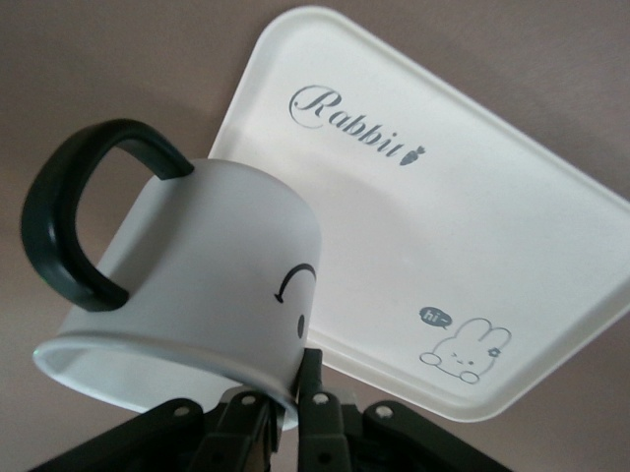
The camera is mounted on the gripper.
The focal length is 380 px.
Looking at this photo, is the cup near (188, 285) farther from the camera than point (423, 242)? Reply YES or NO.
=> NO
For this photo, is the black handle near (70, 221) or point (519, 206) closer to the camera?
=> black handle near (70, 221)
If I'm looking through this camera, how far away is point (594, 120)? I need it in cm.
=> 22.4
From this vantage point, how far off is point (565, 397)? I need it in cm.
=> 32.8
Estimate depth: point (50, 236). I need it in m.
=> 0.092
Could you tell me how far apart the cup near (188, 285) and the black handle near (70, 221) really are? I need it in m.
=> 0.039
